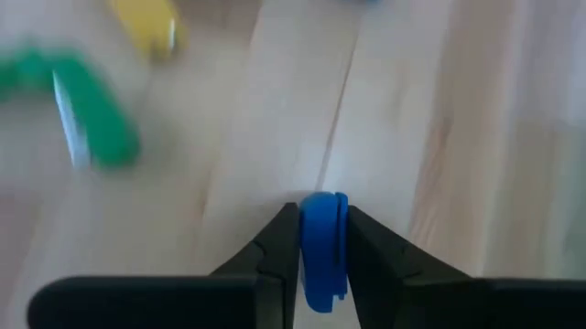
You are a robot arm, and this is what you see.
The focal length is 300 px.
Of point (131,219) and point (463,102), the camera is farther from point (463,102).
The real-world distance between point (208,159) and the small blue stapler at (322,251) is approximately 55 mm.
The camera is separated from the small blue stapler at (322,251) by 94 mm.
